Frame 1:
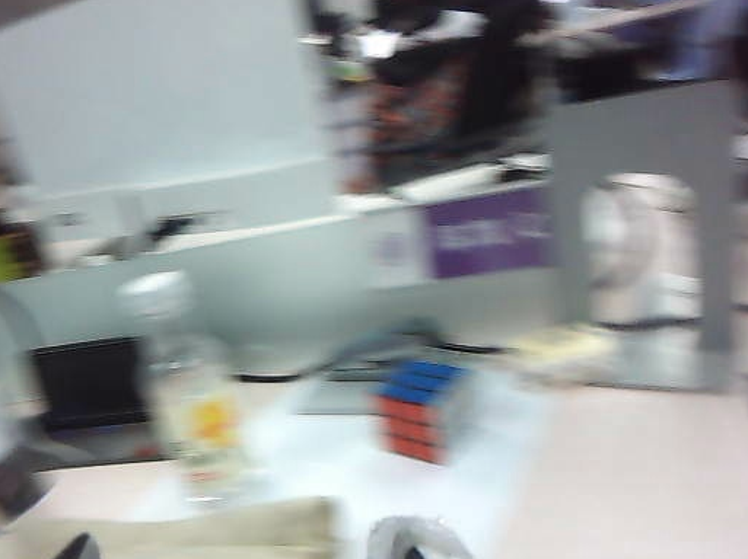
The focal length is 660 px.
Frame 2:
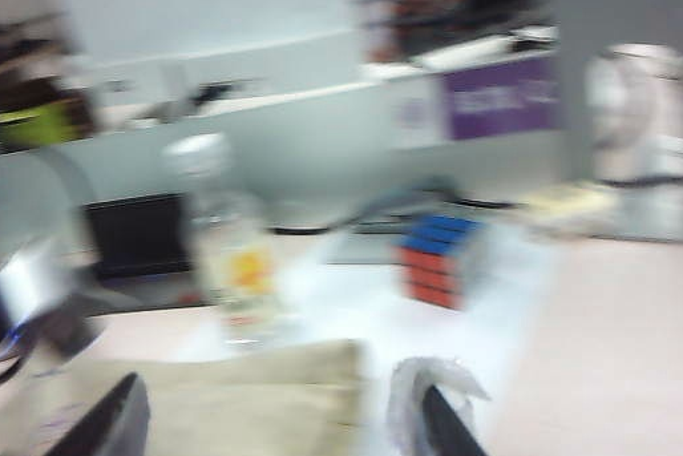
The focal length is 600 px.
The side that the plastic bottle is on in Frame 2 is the left.
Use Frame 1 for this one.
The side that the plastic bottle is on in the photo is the left.
